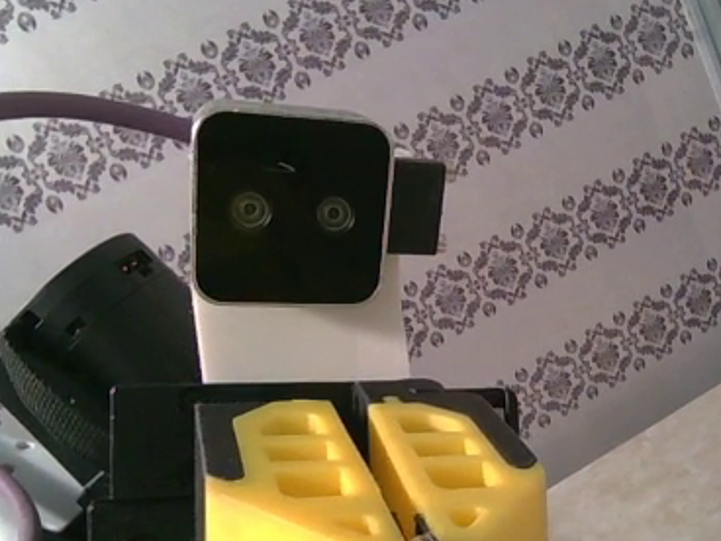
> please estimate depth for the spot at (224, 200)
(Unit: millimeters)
Somewhere near 171 millimeters.
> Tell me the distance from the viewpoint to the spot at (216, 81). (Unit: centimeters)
About 70.5 centimeters from the camera.
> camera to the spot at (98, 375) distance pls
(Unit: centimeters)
I'd estimate 23.5 centimeters.
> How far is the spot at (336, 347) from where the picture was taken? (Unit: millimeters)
189 millimeters, roughly.
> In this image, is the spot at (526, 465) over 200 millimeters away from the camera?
no
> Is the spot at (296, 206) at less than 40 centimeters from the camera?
yes
